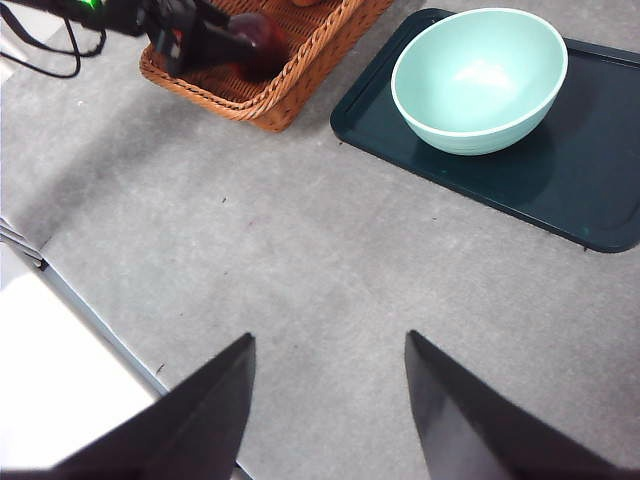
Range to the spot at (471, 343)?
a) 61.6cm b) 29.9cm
b
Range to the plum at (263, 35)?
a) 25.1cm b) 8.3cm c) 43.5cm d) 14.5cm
c
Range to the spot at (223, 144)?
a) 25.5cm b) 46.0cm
b
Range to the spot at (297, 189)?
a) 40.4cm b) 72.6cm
a
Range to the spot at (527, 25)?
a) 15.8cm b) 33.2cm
b
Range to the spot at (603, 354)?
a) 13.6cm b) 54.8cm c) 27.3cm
c
